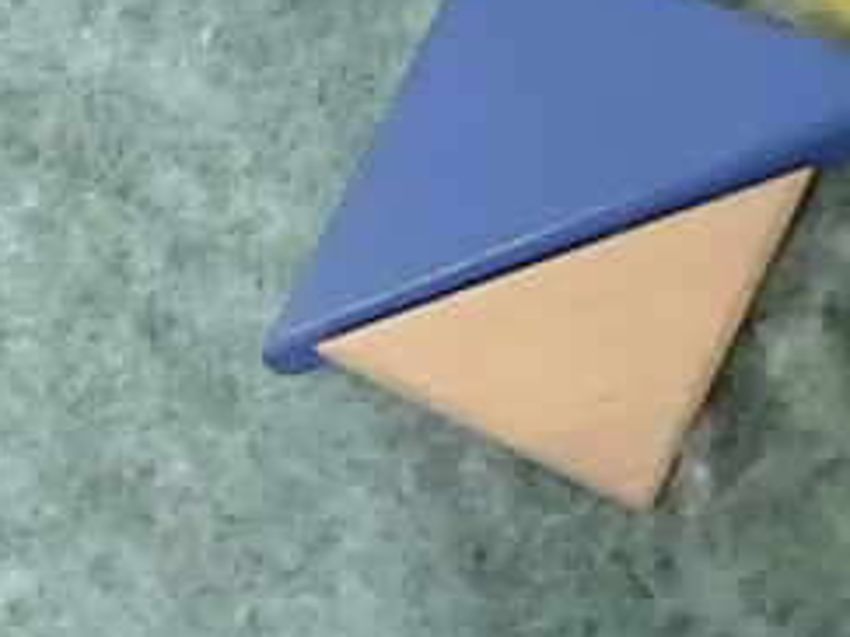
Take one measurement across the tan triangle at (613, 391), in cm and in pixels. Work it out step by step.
Actual size: about 2.4 cm
Endpoints: (563, 253), (652, 500)
Apparent size = sqrt((652 - 563)^2 + (500 - 253)^2) = 263 px
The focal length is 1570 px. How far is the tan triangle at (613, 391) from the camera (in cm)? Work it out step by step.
Depth = focal length * actual size / apparent size = 1570 * 2.4 / 263 = 14.3 cm
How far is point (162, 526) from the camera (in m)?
0.16
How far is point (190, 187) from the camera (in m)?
0.17
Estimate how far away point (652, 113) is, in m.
0.14
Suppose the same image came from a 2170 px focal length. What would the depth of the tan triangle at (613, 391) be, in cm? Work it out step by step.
Depth = focal length * actual size / apparent size = 2170 * 2.4 / 263 = 19.8 cm
